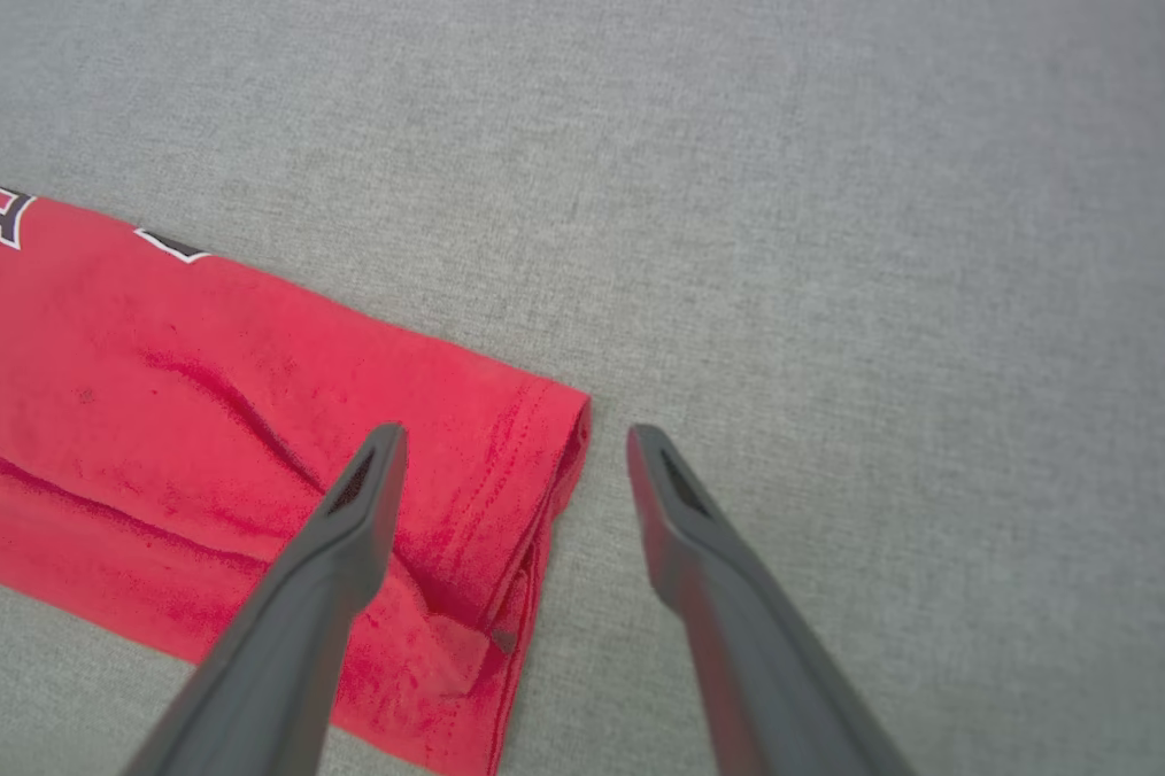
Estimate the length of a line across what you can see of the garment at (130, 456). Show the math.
True size ≈ 13.3 cm
Opposite edges: (72, 613), (208, 253)
Apparent size = sqrt((208 - 72)^2 + (613 - 253)^2) = 385 px
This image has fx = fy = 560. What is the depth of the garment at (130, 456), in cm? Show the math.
Depth = focal length * true size / apparent size = 560 * 13.3 / 385 = 19.3 cm
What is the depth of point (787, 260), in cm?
18.4
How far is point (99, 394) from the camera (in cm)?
19.6
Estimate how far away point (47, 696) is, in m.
0.188
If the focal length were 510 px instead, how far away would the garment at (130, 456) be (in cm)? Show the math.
Depth = focal length * true size / apparent size = 510 * 13.3 / 385 = 17.6 cm
